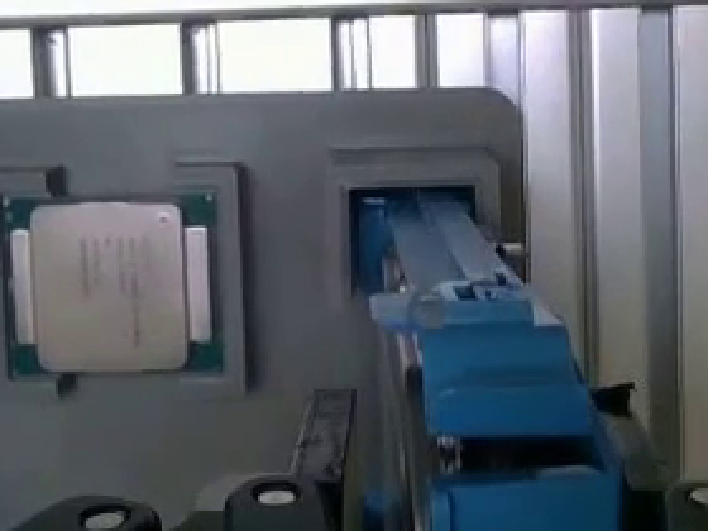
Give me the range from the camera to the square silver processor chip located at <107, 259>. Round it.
0.25 m
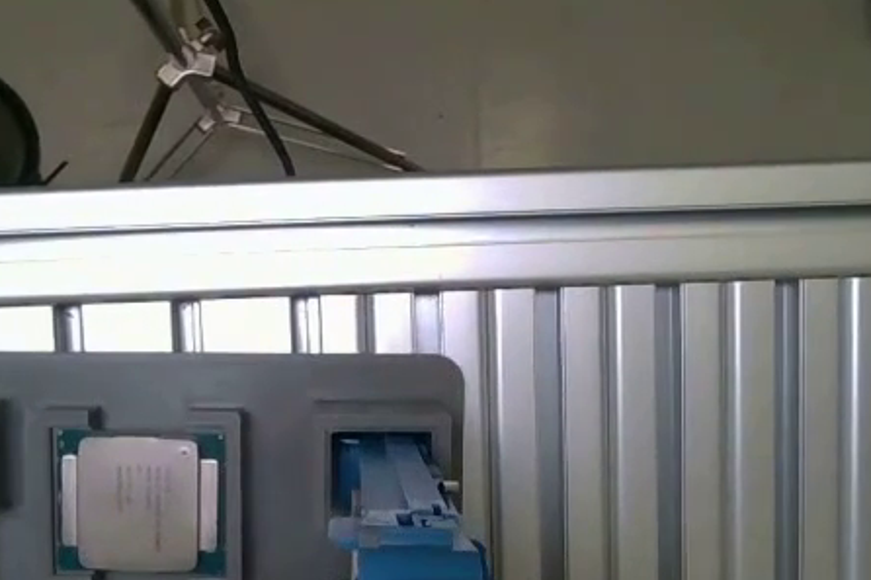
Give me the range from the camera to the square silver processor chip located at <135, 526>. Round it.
0.24 m
